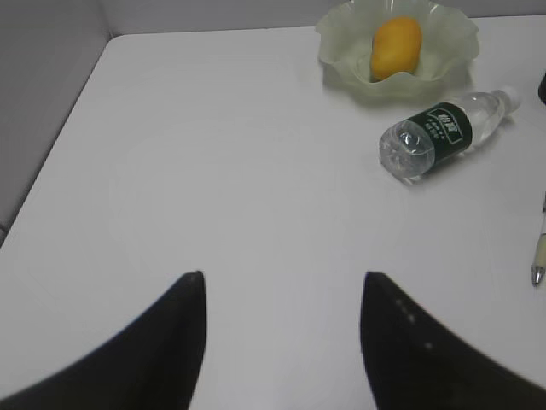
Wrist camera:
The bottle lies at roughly 42.5 cm from the camera.
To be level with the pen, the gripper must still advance 21.9 cm.
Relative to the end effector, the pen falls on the right.
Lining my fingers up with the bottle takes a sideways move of 18.1 cm to the right.
